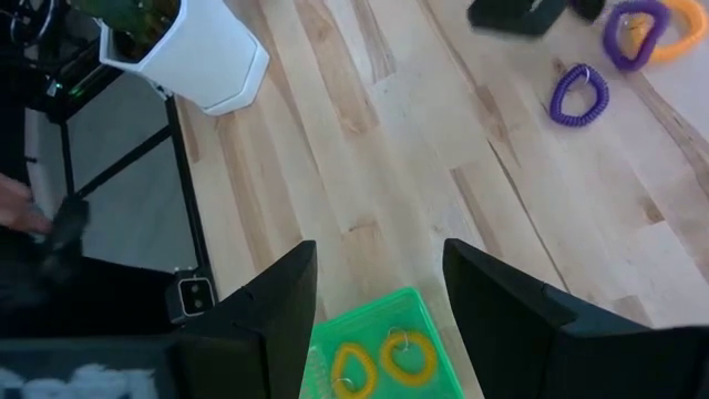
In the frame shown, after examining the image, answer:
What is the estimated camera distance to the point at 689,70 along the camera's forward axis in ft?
0.93

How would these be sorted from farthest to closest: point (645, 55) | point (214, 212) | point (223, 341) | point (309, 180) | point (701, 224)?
1. point (214, 212)
2. point (309, 180)
3. point (645, 55)
4. point (701, 224)
5. point (223, 341)

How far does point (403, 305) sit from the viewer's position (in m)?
0.34

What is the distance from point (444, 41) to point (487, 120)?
0.329 ft

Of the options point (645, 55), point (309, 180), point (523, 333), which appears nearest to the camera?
point (523, 333)

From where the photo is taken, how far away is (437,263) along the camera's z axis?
0.34 m

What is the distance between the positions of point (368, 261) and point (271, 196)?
0.15 meters

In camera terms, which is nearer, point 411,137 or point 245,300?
point 245,300

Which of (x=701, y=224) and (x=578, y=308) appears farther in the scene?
(x=701, y=224)

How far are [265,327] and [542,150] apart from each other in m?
0.33

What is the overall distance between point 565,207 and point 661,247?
7.1 cm

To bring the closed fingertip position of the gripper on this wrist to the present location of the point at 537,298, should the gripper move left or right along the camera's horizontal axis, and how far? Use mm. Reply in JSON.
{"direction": "right", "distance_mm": 25}

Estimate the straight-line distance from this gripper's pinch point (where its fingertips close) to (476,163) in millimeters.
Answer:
263

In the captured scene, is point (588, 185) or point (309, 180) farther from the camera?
point (309, 180)

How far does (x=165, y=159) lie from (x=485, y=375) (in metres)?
1.97

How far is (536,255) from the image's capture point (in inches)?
12.20

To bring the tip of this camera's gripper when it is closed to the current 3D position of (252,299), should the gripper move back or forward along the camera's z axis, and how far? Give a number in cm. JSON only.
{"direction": "back", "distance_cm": 4.0}

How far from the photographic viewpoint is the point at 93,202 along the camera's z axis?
1996mm

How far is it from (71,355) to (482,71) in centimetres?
38.2

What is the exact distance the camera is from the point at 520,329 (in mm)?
68

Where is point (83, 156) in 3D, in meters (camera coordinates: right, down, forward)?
(-1.590, -0.243, 2.113)

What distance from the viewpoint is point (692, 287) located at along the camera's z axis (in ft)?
0.86

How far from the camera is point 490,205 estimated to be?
333mm

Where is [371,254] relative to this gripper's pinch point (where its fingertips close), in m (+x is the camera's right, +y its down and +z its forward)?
(0.010, 0.040, 0.265)

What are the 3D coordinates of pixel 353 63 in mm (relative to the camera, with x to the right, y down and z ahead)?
(2, -156, 419)

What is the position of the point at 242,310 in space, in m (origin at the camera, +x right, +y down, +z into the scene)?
(-0.020, 0.020, 0.064)

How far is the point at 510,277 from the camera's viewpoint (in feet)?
0.26
